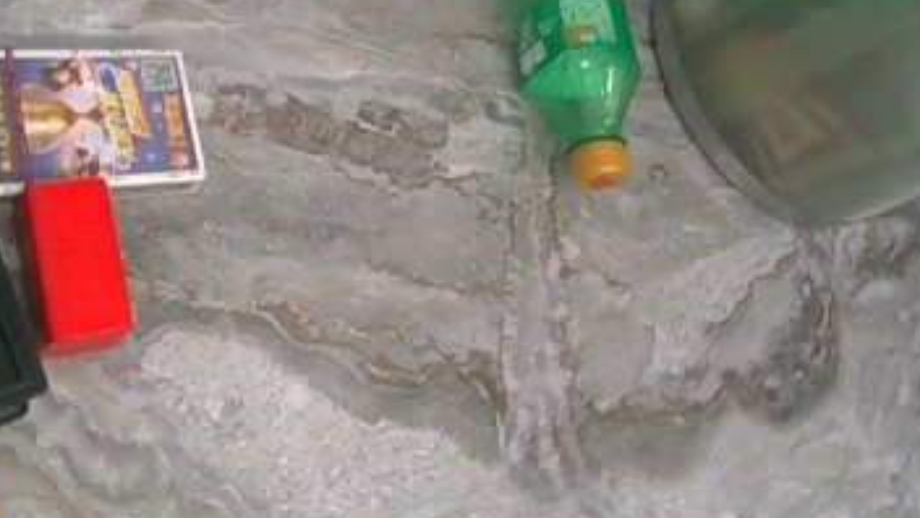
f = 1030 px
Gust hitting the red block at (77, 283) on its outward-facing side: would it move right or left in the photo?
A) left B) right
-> B)
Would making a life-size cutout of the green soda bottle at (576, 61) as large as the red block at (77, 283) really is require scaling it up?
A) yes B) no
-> B)
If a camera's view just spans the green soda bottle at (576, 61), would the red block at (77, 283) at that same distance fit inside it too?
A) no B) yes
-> B)
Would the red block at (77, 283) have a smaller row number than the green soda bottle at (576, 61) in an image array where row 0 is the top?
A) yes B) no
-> B)
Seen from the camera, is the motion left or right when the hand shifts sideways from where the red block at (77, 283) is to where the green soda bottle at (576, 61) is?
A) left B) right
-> B)
